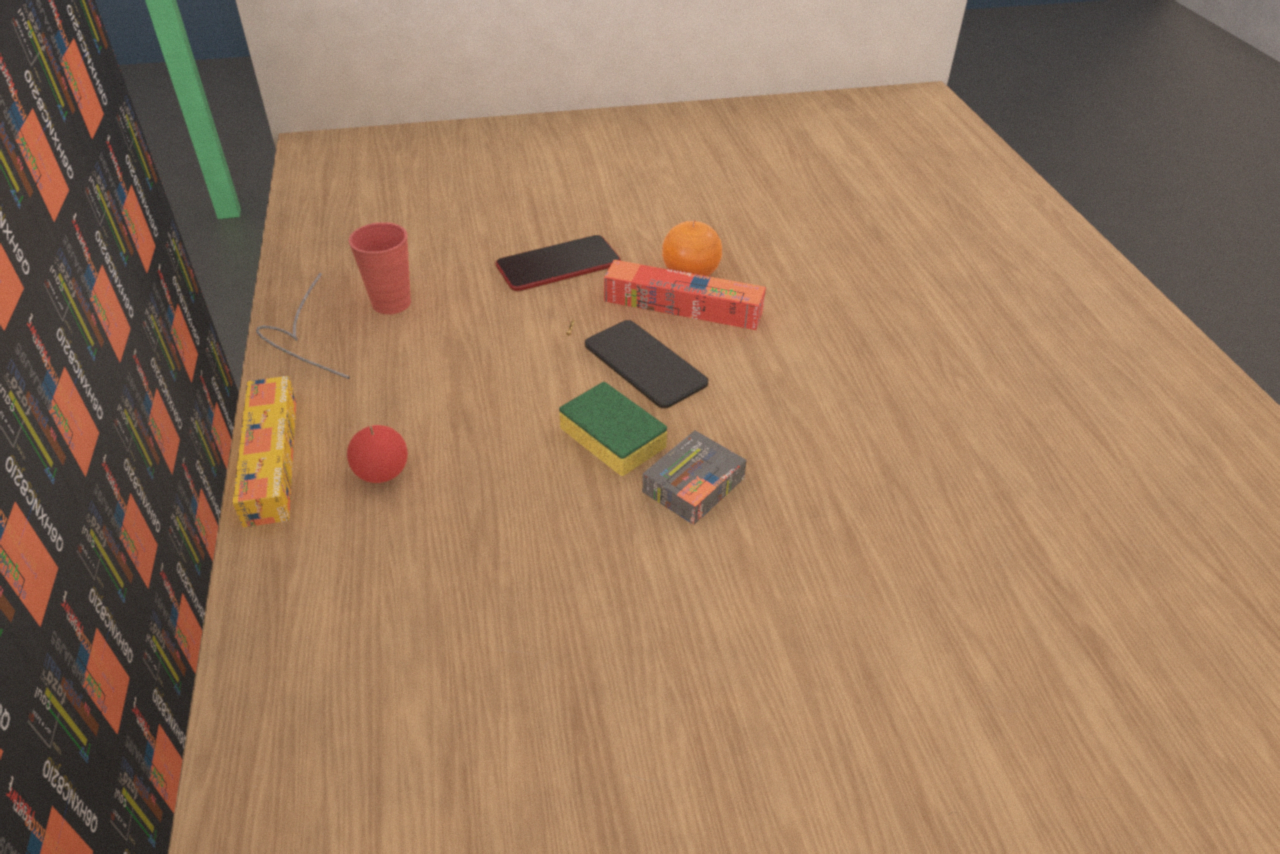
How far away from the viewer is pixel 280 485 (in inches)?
36.55

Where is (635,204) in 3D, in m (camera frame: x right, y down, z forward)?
(-0.007, -0.327, 1.398)

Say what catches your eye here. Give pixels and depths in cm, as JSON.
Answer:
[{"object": "box", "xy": [693, 476], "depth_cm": 95.4}]

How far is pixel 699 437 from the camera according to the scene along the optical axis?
0.995 metres

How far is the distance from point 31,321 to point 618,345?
2.150ft

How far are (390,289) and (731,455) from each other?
1.589ft

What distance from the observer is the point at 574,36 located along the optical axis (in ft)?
5.056

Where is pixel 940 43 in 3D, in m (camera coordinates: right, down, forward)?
(0.531, -0.678, 1.680)

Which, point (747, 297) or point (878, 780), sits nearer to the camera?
point (878, 780)

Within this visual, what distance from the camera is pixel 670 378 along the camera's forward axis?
3.599ft

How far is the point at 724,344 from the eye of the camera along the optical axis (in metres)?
1.158

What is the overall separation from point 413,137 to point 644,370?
0.703m

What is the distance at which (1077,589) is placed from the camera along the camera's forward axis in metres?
0.893

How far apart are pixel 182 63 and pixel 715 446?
2318 mm

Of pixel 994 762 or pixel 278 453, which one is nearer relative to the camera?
pixel 994 762

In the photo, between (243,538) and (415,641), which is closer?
(415,641)

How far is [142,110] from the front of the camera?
345.9cm

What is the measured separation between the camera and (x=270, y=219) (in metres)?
1.356
